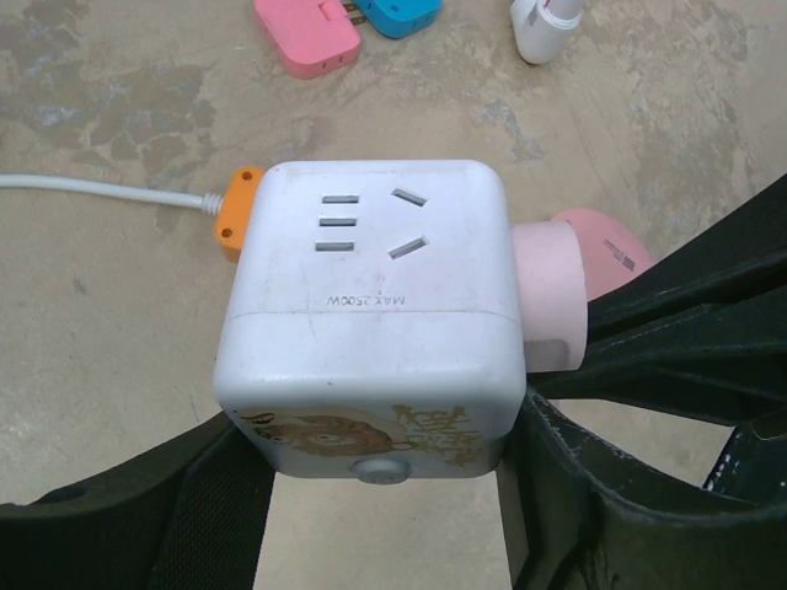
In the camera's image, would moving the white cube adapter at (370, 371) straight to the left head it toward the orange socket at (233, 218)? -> yes
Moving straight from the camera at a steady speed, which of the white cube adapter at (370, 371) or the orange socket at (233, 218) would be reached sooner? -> the white cube adapter
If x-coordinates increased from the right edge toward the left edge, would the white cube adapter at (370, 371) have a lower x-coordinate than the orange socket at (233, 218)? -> yes
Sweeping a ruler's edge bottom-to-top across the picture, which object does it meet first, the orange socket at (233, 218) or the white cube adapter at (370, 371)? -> the white cube adapter
